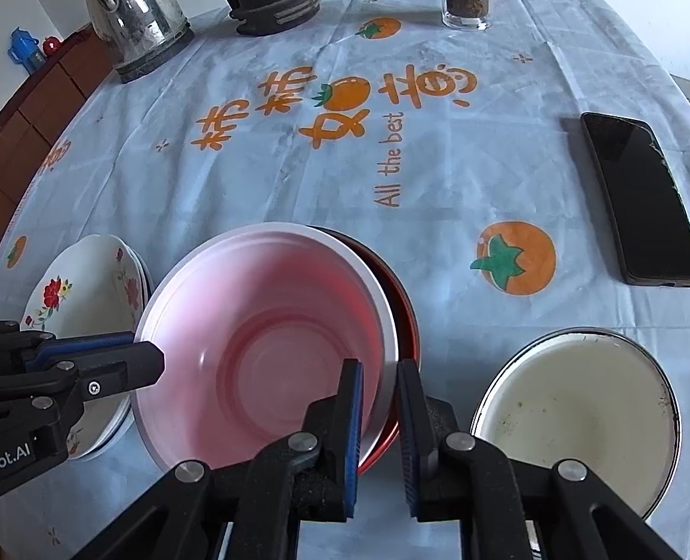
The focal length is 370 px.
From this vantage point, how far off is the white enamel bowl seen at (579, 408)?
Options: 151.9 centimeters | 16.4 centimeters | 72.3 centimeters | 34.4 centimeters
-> 16.4 centimeters
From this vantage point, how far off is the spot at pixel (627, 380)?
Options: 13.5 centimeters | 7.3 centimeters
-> 13.5 centimeters
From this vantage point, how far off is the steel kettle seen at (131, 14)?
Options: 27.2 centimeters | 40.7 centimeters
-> 40.7 centimeters
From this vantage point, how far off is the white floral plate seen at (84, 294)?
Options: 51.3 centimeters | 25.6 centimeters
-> 25.6 centimeters
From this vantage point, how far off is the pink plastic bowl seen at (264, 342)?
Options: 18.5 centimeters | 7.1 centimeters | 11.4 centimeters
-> 18.5 centimeters
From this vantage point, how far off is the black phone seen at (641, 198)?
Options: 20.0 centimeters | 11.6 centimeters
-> 20.0 centimeters
